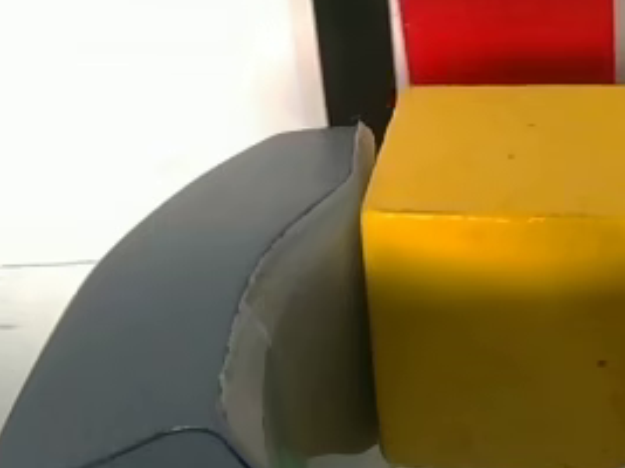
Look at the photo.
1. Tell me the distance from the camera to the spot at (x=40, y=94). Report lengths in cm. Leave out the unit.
23.3
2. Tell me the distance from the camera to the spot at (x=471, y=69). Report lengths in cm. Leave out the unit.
17.2
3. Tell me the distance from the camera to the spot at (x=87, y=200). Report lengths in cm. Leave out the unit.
24.8
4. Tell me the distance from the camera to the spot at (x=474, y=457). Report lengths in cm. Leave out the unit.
11.5
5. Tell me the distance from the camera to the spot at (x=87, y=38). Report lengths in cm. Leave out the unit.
22.3
